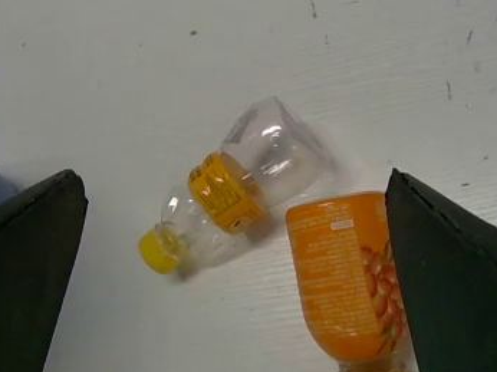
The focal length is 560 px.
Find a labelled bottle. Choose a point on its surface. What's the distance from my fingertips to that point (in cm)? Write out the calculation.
Where the fingertips would meet: pixel (235, 184), depth: about 14.9 cm
Labelled bottle: pixel (269, 157), depth: about 37.8 cm
Ahead = object depth - fingertip depth = 37.8 - 14.9 = 22.9 cm
Right of the fingertips: about 1.3 cm
Down from the fingertips: about 0.7 cm
Distance = sqrt(ahead^2 + right^2 + down^2) = sqrt(22.9^2 + 1.3^2 + 0.7^2) = 22.9 cm
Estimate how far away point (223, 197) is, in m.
0.368
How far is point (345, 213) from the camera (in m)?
0.311
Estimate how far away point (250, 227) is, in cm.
40.8
